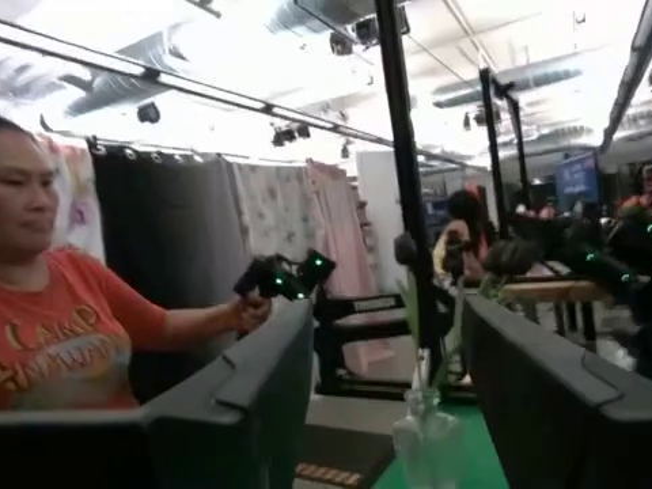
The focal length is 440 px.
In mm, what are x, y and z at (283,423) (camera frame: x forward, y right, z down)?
(75, -7, 30)

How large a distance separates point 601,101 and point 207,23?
13.642 ft

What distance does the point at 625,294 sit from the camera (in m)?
0.630

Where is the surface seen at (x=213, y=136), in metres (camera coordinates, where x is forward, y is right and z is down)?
(4.645, -1.163, -1.126)

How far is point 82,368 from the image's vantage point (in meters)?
0.785

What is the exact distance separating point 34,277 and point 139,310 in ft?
0.755

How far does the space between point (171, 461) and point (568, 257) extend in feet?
2.247

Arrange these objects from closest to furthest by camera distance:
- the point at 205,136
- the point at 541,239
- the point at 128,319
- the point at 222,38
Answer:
the point at 541,239 → the point at 128,319 → the point at 222,38 → the point at 205,136

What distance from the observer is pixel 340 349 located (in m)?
0.973

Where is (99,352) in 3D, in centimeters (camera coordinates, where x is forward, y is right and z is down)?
(82.2, -41.2, 19.7)

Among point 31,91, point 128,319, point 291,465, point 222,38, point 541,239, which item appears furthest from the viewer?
point 31,91

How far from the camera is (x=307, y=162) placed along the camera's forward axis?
3.614 meters

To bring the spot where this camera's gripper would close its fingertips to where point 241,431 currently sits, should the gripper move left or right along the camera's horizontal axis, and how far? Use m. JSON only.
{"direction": "left", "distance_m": 0.026}

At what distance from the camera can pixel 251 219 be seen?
2.993 meters

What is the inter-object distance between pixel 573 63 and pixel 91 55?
14.760ft

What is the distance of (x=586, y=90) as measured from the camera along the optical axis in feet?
15.320

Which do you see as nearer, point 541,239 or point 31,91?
point 541,239

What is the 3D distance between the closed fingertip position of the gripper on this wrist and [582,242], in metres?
0.616

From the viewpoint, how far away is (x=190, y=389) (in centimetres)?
6.4

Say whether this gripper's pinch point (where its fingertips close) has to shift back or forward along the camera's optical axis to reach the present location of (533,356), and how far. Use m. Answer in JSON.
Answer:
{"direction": "back", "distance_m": 0.034}

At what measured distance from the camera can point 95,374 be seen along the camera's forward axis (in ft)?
2.637

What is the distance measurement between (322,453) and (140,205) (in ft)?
6.271

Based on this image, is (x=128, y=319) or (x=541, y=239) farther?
(x=128, y=319)

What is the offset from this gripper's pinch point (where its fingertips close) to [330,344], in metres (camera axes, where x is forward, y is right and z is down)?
(0.860, -0.004, 0.200)

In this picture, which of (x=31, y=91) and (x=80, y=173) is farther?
(x=31, y=91)

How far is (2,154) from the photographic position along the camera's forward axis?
699 millimetres

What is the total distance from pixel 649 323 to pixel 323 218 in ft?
10.100
